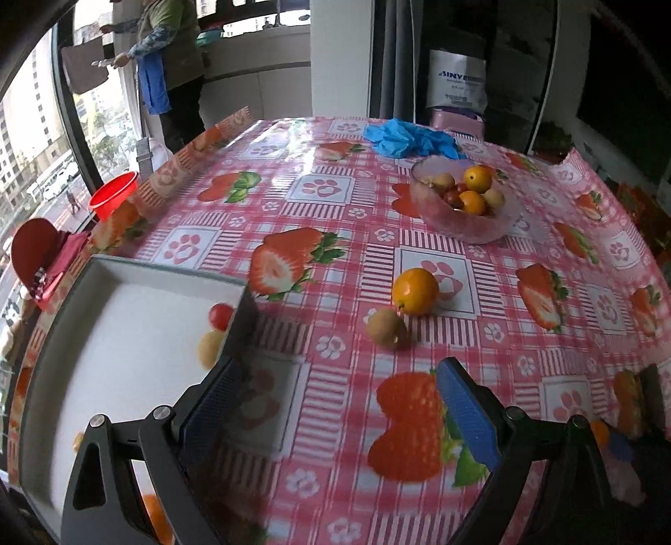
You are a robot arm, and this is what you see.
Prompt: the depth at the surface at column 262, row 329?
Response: 0.181m

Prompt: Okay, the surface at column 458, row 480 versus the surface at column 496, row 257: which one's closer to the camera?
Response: the surface at column 458, row 480

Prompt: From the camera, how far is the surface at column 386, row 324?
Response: 0.160m

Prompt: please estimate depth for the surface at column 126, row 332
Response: 0.168m

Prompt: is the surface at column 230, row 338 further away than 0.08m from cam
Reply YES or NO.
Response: YES

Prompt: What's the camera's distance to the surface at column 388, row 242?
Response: 0.237m

